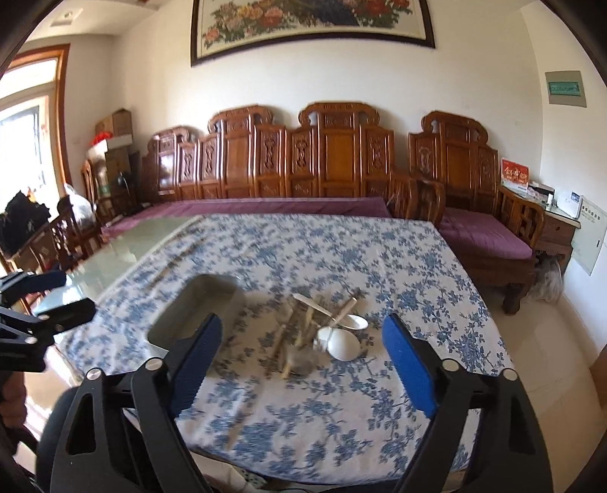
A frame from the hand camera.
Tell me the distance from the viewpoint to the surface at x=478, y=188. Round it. 1.2 meters.
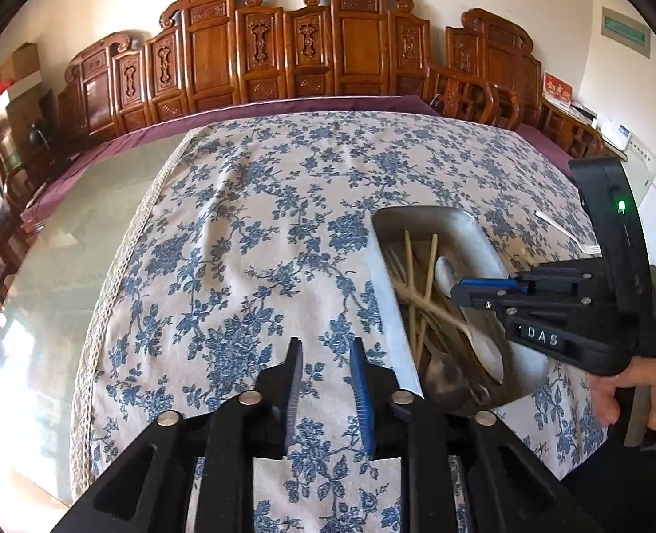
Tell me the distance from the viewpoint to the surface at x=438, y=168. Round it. 0.4 meters.
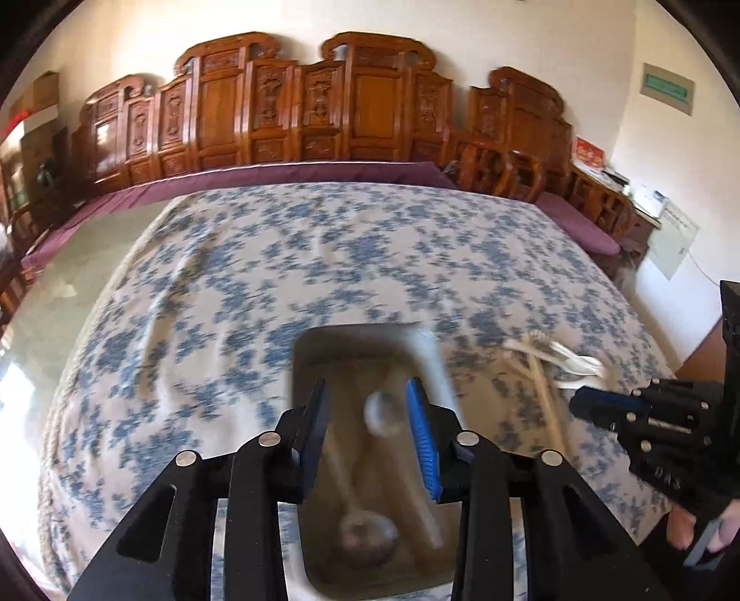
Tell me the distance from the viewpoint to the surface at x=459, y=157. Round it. 1.0 meters.
